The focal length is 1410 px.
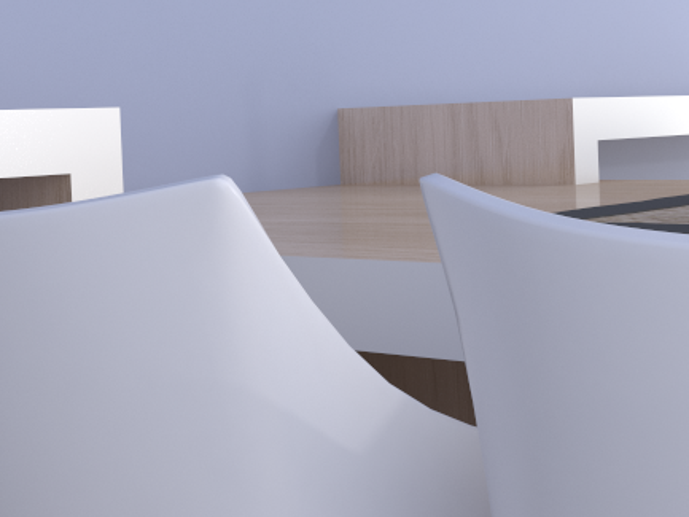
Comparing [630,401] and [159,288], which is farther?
[159,288]

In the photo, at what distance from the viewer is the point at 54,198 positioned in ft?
4.55

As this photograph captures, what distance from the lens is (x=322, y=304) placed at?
1061mm

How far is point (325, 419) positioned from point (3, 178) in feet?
2.39

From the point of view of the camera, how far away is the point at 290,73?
2189 mm

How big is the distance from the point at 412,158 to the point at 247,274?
1407 millimetres

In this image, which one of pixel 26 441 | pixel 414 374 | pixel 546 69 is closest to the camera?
pixel 26 441

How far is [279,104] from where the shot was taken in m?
2.18

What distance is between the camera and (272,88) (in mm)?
2166

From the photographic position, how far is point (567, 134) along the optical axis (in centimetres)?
196

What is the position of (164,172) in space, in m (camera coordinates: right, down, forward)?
(-0.25, -0.12, 2.03)

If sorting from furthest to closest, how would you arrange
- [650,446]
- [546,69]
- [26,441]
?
1. [546,69]
2. [26,441]
3. [650,446]

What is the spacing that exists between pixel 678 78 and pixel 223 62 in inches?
50.9

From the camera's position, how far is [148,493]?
0.82 m

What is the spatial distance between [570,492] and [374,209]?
3.36 feet

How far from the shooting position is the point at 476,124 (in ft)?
6.79

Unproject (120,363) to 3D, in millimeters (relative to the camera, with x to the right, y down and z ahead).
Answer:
(-122, 57, 805)

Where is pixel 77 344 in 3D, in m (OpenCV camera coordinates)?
(-0.15, 0.05, 0.81)

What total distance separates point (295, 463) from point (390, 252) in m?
0.30

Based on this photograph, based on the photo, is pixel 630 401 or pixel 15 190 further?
pixel 15 190

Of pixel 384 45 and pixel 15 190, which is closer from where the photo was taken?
pixel 15 190

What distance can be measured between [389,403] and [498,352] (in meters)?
0.24

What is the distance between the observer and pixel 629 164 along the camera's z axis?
2.88 m
